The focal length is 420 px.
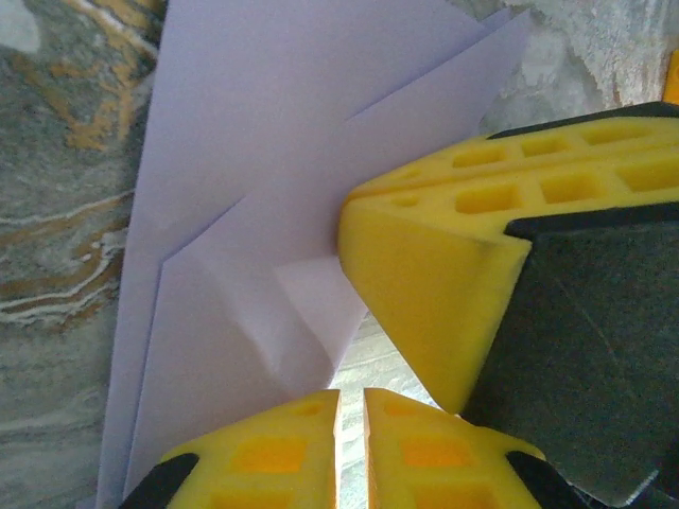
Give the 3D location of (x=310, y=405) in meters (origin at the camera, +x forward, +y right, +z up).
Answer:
(0.080, -0.007, -0.029)

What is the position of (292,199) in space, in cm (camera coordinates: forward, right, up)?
(7.9, -1.0, 1.0)

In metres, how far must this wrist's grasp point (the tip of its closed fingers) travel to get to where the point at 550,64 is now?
0.114

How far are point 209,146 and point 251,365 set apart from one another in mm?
43

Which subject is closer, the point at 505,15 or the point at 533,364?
the point at 533,364

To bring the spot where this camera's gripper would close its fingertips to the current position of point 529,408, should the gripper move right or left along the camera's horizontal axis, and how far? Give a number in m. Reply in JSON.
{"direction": "right", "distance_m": 0.028}

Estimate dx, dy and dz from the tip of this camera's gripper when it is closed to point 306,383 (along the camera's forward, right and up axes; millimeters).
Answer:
(2, -10, 6)

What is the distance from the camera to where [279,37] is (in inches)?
2.68

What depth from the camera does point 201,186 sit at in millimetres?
67

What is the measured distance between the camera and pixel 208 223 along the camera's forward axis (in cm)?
7.0

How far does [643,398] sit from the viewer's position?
0.058 m

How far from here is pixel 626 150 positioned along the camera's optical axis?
2.65 inches

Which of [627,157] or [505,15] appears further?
[505,15]

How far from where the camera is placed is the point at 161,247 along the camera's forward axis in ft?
0.216

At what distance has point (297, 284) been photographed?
8.6cm

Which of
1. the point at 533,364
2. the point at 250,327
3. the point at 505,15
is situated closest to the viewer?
the point at 533,364

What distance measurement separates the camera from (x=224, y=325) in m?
0.077

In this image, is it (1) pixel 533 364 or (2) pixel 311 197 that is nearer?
(1) pixel 533 364

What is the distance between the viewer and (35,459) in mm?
63

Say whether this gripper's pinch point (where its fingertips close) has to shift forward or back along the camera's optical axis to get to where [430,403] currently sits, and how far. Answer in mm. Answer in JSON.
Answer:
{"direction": "forward", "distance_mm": 42}

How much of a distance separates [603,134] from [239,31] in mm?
68

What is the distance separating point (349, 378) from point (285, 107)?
6.7cm

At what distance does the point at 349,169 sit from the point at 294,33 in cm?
2.7

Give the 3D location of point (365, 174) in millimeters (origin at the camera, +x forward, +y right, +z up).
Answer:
(88, 4, 17)

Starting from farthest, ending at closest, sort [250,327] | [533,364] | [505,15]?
[505,15] → [250,327] → [533,364]

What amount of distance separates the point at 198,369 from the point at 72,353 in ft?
0.070

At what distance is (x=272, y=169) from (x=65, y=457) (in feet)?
0.190
